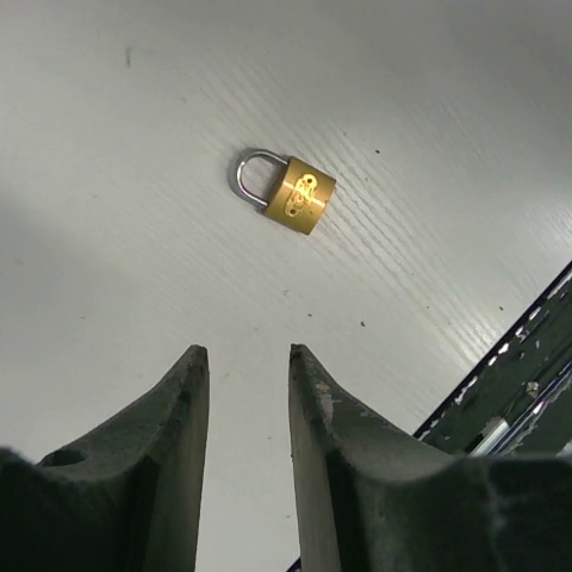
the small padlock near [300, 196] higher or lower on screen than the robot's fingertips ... Higher.
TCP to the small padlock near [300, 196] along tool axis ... 14.7 cm.
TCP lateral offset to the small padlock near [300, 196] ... 2.9 cm right.
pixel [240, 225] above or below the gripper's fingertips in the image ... Above.
